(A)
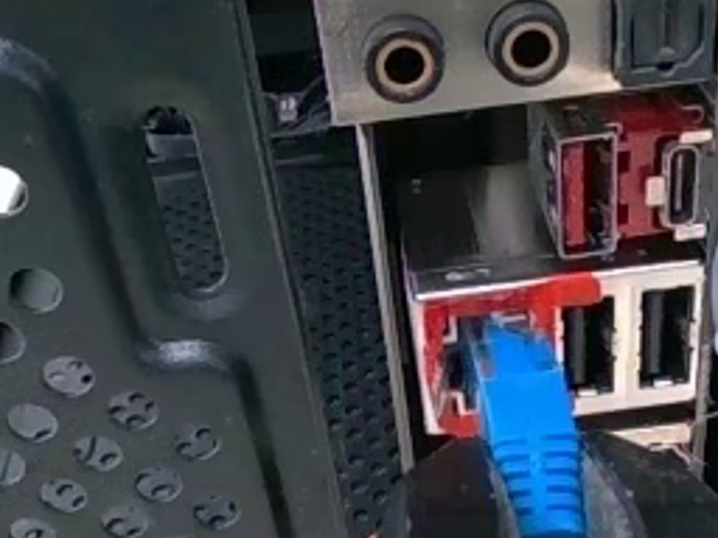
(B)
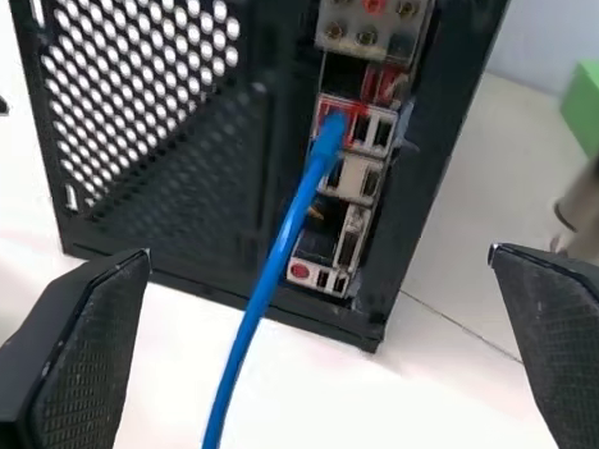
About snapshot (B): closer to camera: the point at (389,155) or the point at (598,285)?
The point at (598,285), I think.
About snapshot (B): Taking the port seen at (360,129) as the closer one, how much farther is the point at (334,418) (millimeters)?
by 43 mm
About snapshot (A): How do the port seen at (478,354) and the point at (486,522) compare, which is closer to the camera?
The point at (486,522) is nearer the lens.
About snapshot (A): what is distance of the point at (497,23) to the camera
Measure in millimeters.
100 mm, roughly.
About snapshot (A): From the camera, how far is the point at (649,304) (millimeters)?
The camera is 117 mm from the point at (649,304).
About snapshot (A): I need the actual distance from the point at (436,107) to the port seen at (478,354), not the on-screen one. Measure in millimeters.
Around 28 mm.
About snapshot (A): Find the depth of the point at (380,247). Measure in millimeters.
Estimated at 123 mm.
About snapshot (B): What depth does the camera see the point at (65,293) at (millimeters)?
74 mm, roughly.
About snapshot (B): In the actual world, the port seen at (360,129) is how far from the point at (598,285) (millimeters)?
I'd say 129 mm.
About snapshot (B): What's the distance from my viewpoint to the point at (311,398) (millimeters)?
248 mm, roughly.
